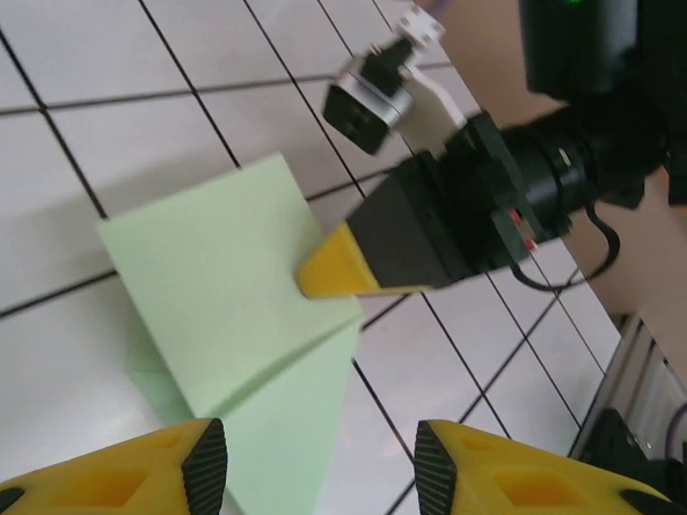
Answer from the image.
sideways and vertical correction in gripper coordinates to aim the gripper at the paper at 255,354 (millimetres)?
left: 30, down: 59
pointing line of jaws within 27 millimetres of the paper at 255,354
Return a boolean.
false
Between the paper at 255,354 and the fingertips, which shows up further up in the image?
the paper at 255,354
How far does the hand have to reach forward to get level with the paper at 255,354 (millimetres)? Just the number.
108
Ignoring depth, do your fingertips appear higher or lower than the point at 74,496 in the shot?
higher
